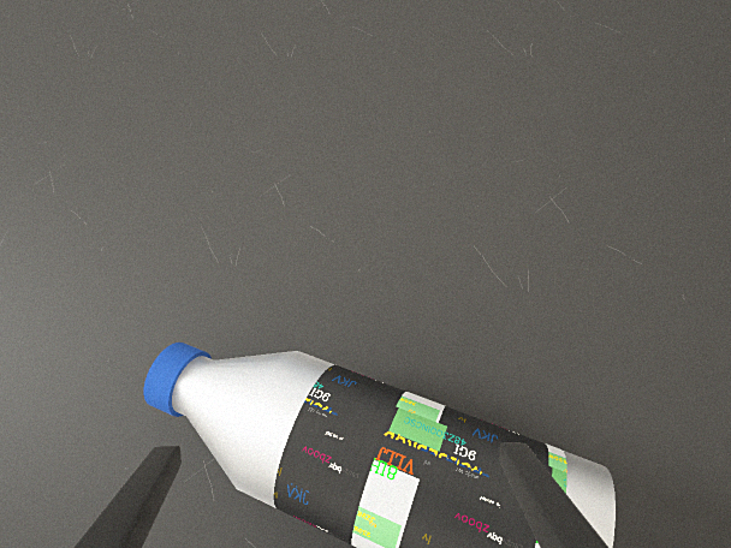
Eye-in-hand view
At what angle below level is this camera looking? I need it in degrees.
66

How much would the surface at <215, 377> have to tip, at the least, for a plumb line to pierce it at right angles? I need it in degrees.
31

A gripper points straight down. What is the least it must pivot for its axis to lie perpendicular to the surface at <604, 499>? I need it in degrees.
35

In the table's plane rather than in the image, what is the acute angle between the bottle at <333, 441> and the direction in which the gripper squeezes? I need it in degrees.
23

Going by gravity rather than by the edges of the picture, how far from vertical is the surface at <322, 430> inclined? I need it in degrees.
84

